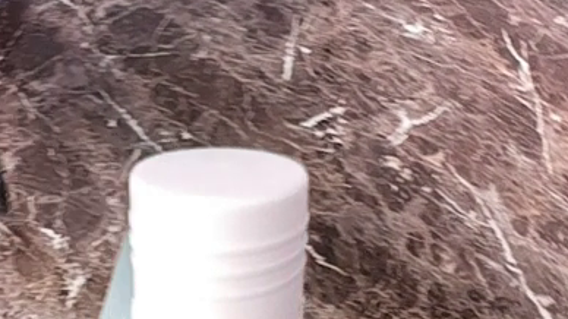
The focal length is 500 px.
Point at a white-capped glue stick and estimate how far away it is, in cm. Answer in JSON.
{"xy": [217, 280], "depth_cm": 5.7}
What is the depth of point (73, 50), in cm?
51.7
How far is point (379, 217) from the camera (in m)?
0.341
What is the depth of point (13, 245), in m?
0.374
